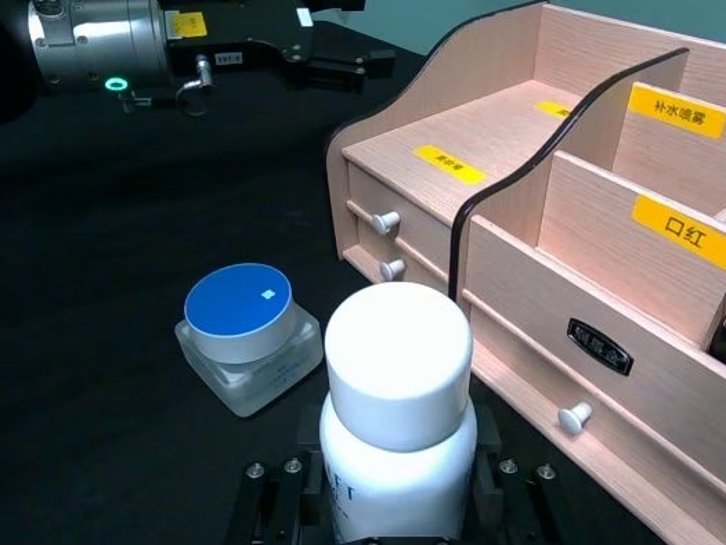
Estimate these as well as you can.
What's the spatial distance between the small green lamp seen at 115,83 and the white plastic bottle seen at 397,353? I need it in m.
Just about 0.31 meters.
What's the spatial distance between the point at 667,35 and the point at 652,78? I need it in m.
Just about 0.04 meters.
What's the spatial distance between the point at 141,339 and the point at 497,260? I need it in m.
Just about 0.22 meters.
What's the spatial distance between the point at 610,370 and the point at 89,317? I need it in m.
Just about 0.31 meters.
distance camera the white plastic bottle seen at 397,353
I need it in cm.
Roughly 12 centimeters from the viewpoint.
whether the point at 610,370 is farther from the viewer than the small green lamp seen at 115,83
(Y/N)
N
